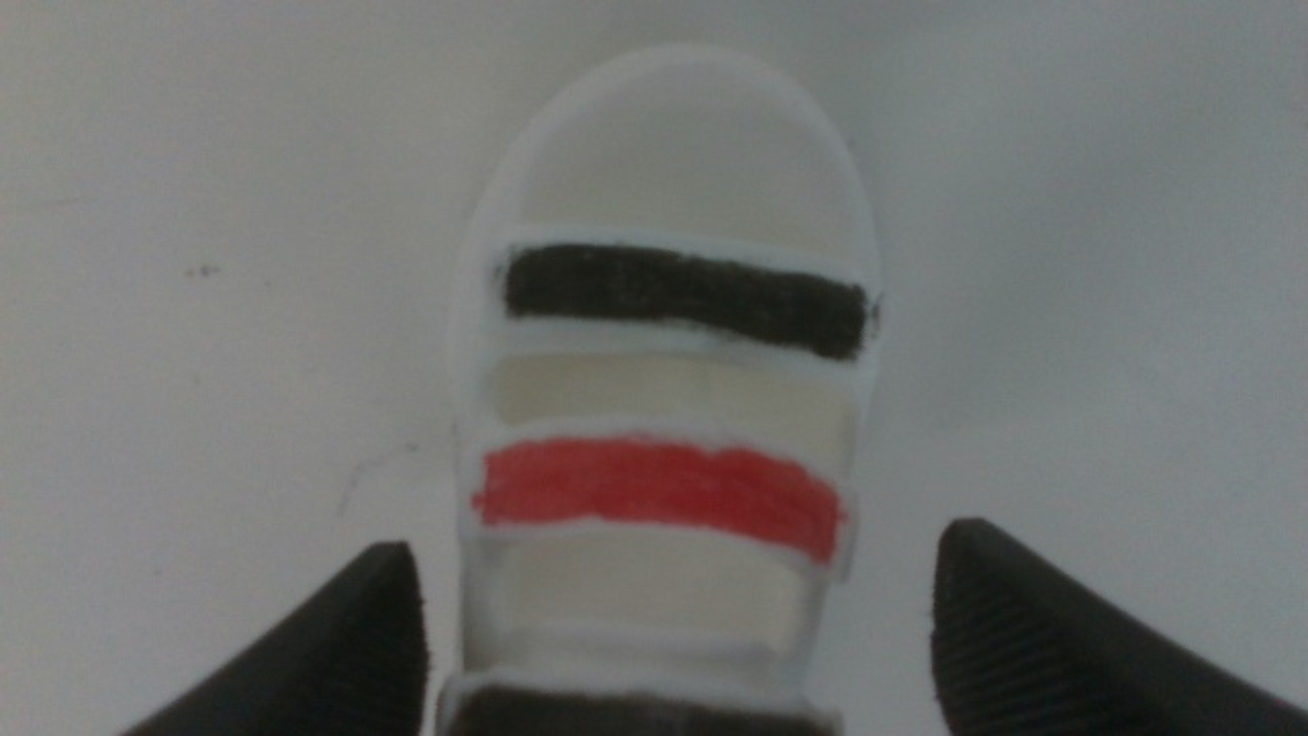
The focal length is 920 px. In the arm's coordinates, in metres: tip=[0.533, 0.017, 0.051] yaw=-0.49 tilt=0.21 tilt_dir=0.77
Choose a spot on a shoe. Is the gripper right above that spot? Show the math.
Shoe: at (665, 438)
Spot straight below the gripper: (684, 609)
Error right in the picture: about -0.003 m
Error up in the picture: about 0.029 m
Picture right, in the arm's axes = (cos(yaw), sin(yaw)) = (cos(-0.49), sin(-0.49)) = (0.882, -0.471)
Picture up, in the arm's axes = (-sin(yaw), cos(yaw)) = (0.471, 0.882)
Move = error right * picture right + error up * picture up = -0.003 * (0.882, -0.471) + 0.029 * (0.471, 0.882) = (0.011, 0.027) m
Goal = tip + move = (0.533, 0.017) + (0.011, 0.027) = (0.544, 0.044) m
Length of the move = sqrt(0.011^2 + 0.027^2) = 0.029 m
Lined up (within 0.02 m)? 0.029 >= 0.02, so no
